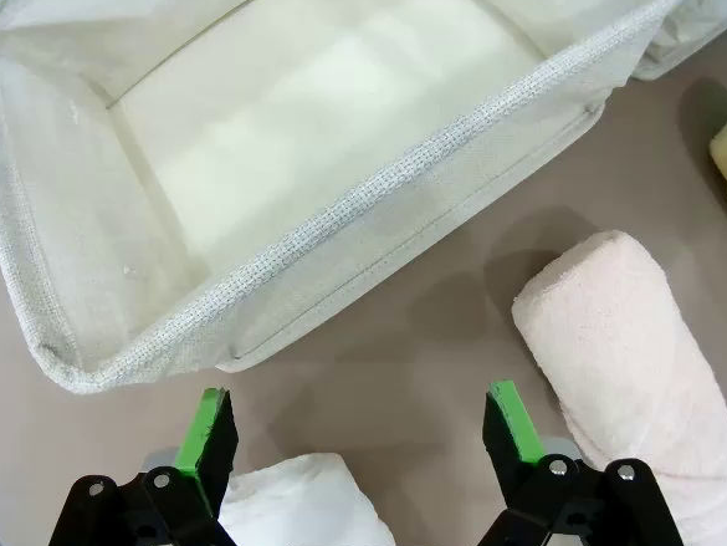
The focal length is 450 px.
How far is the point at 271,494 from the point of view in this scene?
173 millimetres

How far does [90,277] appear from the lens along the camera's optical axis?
0.514ft

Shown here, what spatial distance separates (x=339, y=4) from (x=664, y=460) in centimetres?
31.6

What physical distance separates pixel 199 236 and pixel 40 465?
8.77 inches

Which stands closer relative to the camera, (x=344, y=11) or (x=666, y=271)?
(x=666, y=271)

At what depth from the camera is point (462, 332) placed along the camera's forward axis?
0.767 feet

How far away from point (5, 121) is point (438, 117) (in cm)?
22.6

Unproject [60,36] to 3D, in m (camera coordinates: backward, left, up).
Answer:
(-0.188, 0.171, 0.134)

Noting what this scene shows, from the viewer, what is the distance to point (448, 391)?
0.761ft

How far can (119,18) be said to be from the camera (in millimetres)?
205

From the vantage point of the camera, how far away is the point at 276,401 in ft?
0.79

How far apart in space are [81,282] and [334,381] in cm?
14.0

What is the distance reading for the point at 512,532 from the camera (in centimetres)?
7.4

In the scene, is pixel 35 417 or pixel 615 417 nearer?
pixel 615 417

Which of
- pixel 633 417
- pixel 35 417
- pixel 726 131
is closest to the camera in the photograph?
pixel 633 417

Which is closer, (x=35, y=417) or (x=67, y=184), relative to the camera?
(x=67, y=184)

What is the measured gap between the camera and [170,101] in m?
0.26

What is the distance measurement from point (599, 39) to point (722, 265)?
189 millimetres

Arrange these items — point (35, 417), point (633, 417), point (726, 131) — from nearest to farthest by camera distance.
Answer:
1. point (633, 417)
2. point (726, 131)
3. point (35, 417)

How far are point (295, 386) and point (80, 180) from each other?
15.6 cm

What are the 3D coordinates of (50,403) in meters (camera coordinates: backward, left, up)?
(-0.258, 0.224, -0.094)

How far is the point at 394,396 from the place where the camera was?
235 millimetres

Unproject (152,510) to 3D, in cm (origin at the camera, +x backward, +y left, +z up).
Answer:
(-8.4, 4.7, -5.4)
